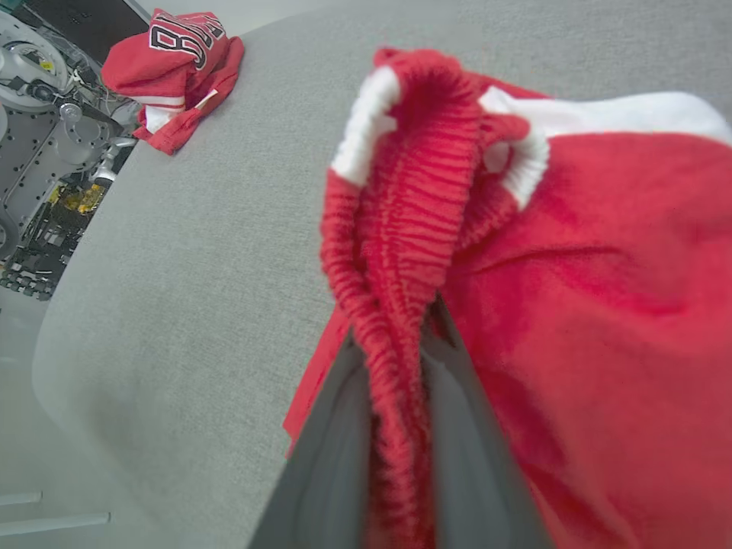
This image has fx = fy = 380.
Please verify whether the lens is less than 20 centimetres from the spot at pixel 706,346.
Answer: yep
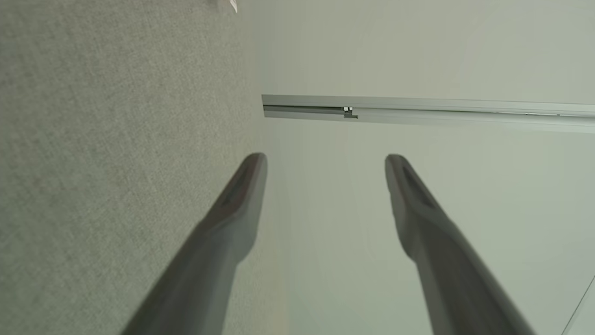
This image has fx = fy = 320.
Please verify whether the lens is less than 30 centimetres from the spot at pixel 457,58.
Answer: nope
